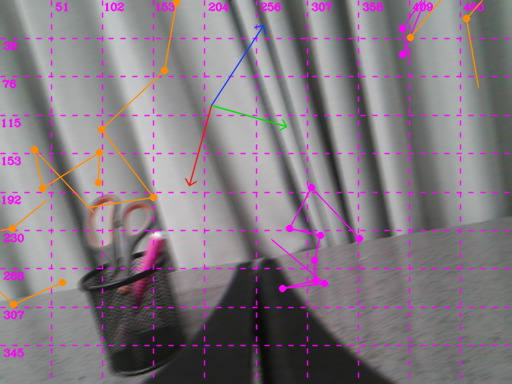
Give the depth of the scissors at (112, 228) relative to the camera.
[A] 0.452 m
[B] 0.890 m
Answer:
A
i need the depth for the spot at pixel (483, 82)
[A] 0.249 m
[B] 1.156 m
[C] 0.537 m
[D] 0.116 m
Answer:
C
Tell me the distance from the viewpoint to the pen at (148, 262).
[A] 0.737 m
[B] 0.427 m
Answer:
B
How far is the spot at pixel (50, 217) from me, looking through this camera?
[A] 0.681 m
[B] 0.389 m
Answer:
A
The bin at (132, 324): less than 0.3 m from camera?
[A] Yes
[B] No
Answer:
B
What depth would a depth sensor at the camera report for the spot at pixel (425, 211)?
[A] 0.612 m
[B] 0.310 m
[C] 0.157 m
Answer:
A
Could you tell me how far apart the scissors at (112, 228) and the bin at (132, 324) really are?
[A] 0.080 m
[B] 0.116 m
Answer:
B
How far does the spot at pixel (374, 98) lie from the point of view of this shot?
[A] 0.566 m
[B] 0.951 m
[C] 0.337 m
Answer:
A
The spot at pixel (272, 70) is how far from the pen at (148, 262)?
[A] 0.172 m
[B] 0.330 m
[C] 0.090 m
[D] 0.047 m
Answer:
B
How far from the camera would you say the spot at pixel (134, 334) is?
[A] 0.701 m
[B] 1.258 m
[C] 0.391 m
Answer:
C
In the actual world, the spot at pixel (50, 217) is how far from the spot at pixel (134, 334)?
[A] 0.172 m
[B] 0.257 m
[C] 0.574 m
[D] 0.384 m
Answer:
D
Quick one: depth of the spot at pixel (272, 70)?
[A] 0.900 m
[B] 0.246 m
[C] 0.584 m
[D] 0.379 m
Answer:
C
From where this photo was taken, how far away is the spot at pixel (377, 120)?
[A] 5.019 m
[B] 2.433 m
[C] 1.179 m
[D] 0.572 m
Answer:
D
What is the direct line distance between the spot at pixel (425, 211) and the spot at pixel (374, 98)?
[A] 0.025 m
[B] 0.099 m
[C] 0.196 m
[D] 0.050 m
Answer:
C
